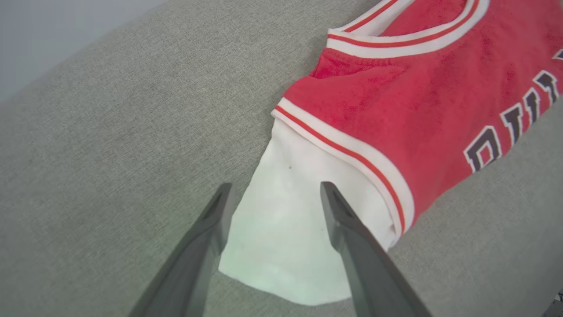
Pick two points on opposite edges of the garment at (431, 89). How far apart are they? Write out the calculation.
Physical span: about 17.2 cm
Edges: (356, 19), (502, 155)
Span in pixels = sqrt((502 - 356)^2 + (155 - 19)^2) = 200 px
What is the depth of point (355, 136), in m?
0.147
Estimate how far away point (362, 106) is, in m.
0.156
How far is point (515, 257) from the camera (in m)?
0.197
